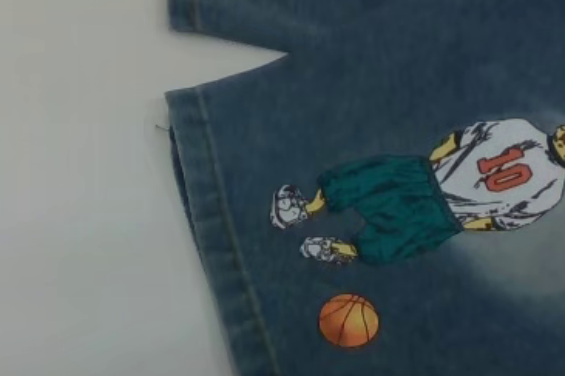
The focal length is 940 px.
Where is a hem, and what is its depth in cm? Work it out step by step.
Location: (253, 358)
Edges: (204, 267), (240, 257)
Span in the image = √((240 - 204)² + (267 - 257)²) = 37 px
Real span ≈ 1.8 cm
Distance = focal length · real span / span in the image = 940 · 1.8 / 37 = 45.7 cm
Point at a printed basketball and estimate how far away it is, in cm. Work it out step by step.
Location: (346, 319)
Edges: (320, 321), (378, 321)
Span in the image = 378 - 320 = 58 px
Real span ≈ 2.6 cm
Distance = focal length · real span / span in the image = 940 · 2.6 / 58 = 42.1 cm
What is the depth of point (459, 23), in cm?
49.3
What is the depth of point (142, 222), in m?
0.470
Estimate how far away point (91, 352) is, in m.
0.439
